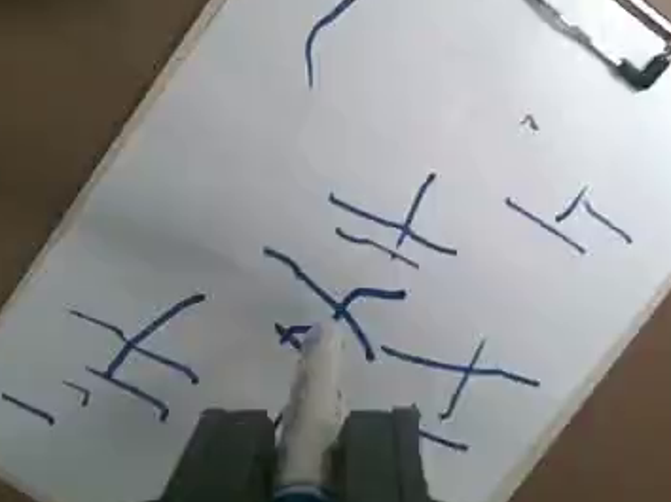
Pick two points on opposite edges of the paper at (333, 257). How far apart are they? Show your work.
Real span ~ 21.7 cm
Opposite edges: (146, 111), (555, 431)
Span in the image = sqrt((555 - 146)**2 + (431 - 111)**2) = 519 px
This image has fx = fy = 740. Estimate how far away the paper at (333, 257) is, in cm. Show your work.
Depth = focal length * real span / span in the image = 740 * 21.7 / 519 = 30.9 cm
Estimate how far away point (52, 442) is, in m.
0.300
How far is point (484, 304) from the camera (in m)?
0.305
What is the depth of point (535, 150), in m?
0.296
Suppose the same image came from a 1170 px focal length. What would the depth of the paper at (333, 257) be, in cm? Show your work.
Depth = focal length * real span / span in the image = 1170 * 21.7 / 519 = 48.9 cm
